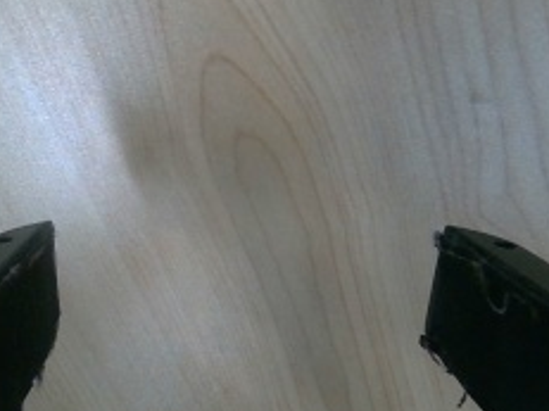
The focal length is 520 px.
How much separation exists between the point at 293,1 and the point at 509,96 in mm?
63

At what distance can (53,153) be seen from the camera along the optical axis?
0.447ft

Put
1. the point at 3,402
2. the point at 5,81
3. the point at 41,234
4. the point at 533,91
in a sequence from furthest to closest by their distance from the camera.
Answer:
the point at 533,91 > the point at 5,81 > the point at 41,234 > the point at 3,402

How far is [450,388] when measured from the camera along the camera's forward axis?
17.8 cm

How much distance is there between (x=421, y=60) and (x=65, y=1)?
9.3 cm

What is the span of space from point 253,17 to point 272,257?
2.62 inches

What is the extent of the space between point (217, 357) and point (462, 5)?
4.71 inches

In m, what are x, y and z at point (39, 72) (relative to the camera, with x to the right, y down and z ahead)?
(-0.062, -0.035, 0.130)

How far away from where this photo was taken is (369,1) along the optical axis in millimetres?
137

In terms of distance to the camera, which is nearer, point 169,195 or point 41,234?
point 41,234

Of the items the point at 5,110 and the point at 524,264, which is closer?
the point at 524,264

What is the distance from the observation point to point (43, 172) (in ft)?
0.45

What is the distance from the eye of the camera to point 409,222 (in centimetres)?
15.8

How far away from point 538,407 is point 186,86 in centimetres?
10.3

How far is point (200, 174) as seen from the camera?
144mm

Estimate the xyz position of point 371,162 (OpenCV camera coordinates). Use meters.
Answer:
(0.026, -0.012, 0.151)

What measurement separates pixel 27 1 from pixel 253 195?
0.08 m

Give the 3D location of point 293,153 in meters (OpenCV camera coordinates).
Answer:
(0.005, -0.014, 0.146)

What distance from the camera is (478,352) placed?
0.09 meters

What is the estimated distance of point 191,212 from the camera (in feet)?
0.48

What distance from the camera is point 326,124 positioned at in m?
0.14

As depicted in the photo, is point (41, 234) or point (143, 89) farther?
point (143, 89)

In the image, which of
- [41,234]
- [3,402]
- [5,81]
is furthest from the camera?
[5,81]
